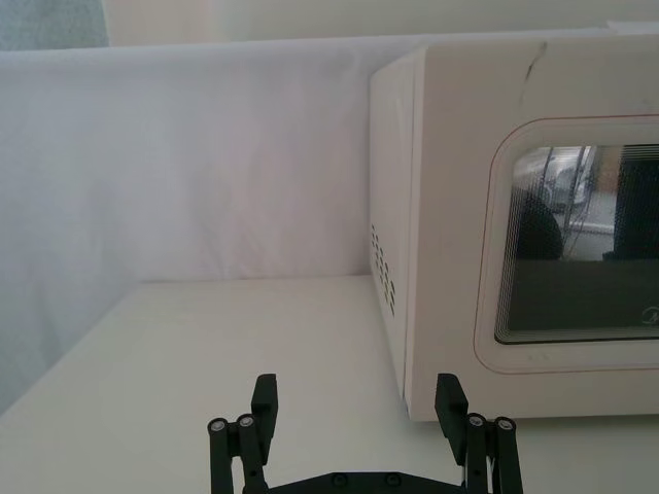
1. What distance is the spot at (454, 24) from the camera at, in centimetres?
It's roughly 55.7 cm from the lens.
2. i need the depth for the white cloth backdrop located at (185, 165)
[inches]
It's about 19.9 in away.
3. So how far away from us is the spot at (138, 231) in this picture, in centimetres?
It's 53.3 cm away.
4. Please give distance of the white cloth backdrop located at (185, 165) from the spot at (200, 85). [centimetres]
That's roughly 9.6 cm.
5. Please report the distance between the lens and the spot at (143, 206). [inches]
20.6 in from the camera.
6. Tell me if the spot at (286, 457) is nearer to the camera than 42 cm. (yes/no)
Yes
